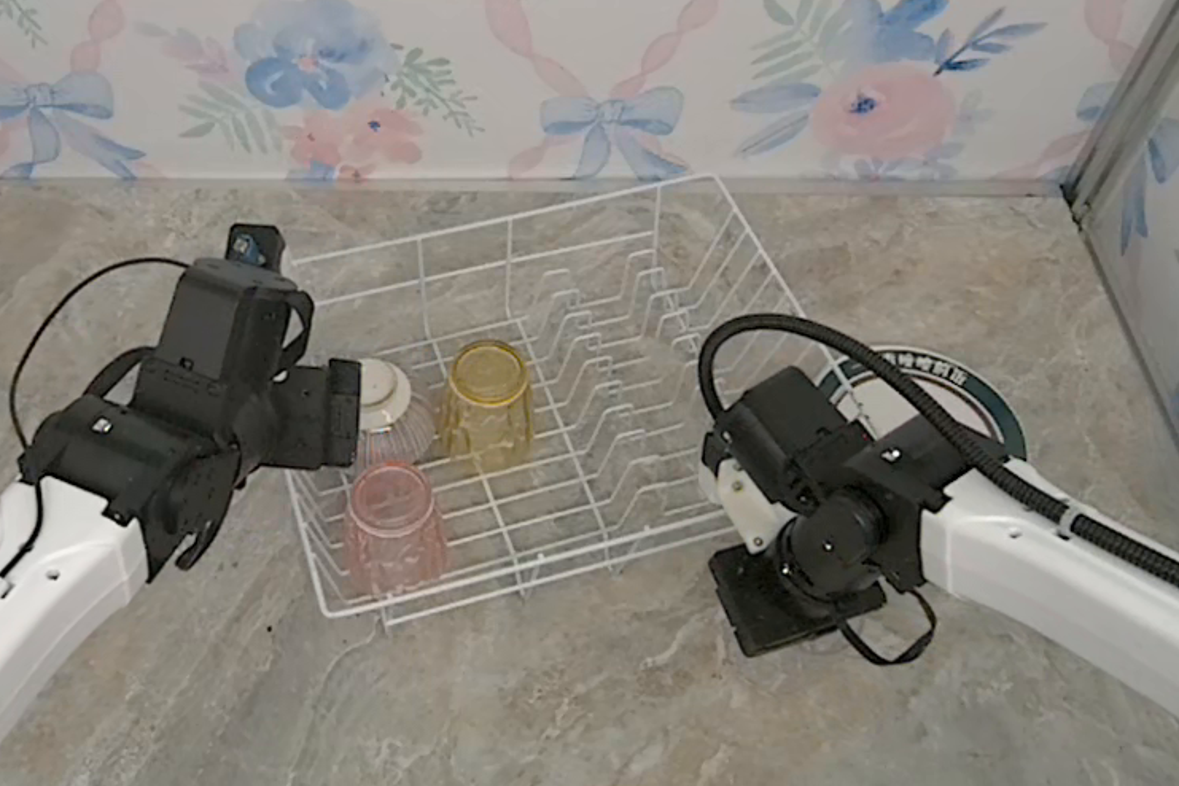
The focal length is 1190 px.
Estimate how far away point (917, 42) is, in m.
1.130
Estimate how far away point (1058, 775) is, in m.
0.861
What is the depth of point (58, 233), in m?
1.197
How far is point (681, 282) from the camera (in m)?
1.138
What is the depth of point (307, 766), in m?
0.862
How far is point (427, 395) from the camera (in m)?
1.004
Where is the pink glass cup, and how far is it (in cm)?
(395, 540), 87.1 cm
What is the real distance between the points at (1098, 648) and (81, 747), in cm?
67.8
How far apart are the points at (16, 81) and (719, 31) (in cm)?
68.6
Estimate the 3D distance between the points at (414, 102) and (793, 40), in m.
0.371
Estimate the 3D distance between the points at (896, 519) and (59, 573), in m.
0.402
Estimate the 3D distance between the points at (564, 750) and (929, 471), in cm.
39.6
